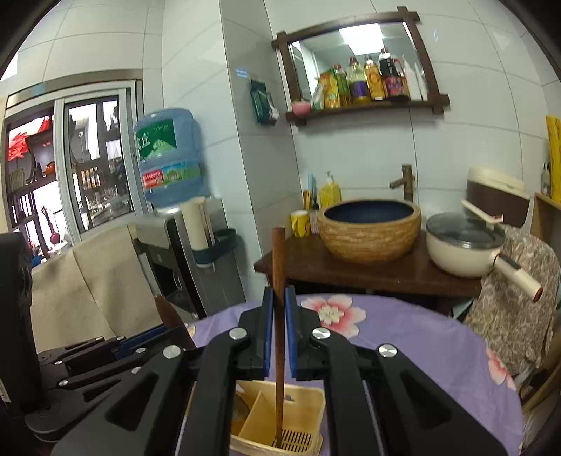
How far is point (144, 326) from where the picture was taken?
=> Roughly 85.9 cm
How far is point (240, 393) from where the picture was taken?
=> Roughly 20.0 cm
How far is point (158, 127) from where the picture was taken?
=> Roughly 61.3 cm
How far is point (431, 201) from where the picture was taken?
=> Roughly 77.2 cm
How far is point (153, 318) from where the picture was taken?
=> Roughly 90.8 cm
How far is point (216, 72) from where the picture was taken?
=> Roughly 63.7 cm
